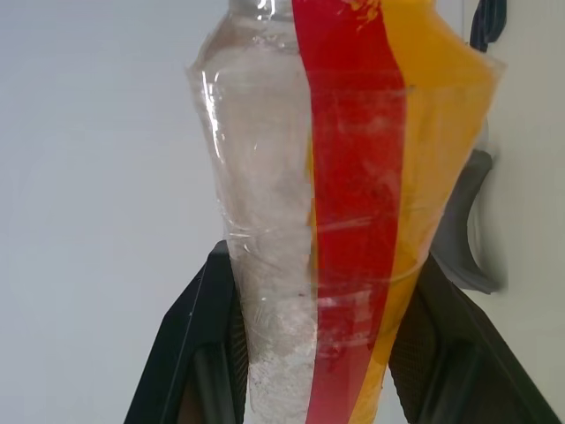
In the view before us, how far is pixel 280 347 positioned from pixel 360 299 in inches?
0.82

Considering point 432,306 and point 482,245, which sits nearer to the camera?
point 432,306

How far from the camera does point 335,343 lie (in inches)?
2.66

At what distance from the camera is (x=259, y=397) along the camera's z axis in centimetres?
8.2

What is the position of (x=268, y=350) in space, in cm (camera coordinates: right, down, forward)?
(-0.3, 2.9, 7.3)

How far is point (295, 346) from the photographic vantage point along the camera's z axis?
0.070 meters

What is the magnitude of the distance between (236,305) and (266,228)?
0.017 m

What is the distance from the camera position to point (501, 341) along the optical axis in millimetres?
64

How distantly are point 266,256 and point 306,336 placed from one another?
1.8 cm

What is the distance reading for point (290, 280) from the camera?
65 millimetres

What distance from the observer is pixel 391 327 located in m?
0.067

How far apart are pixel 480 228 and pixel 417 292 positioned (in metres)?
0.480

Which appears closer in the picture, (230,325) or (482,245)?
(230,325)

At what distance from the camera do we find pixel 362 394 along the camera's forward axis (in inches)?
3.03

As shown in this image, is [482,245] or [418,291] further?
[482,245]

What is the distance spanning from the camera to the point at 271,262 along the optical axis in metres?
0.065

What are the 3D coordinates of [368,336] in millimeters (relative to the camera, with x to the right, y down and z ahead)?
(16, 24, 67)

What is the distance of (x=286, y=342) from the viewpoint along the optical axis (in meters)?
0.070

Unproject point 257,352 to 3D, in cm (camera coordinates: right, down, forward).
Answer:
(-0.6, 3.0, 7.5)

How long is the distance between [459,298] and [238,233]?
0.042 m
